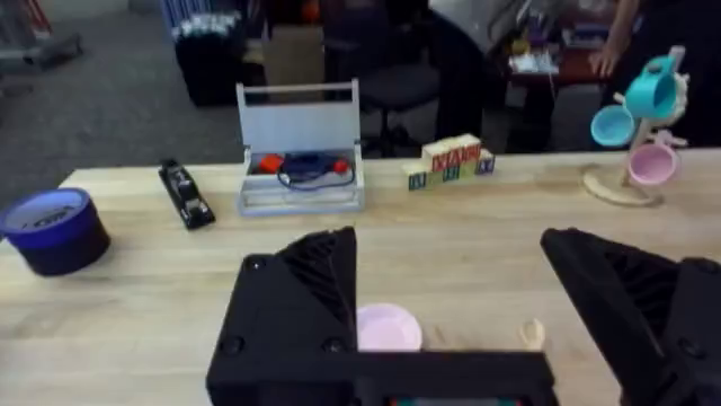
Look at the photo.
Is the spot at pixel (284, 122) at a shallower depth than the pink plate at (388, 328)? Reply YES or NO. NO
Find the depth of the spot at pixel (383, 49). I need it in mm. 2207 millimeters
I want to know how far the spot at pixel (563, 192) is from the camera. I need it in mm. 624 millimeters
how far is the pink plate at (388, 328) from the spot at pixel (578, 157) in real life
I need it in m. 0.498 meters
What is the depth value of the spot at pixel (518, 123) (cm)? 159.1 centimeters
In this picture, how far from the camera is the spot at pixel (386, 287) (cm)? 47.9 centimeters
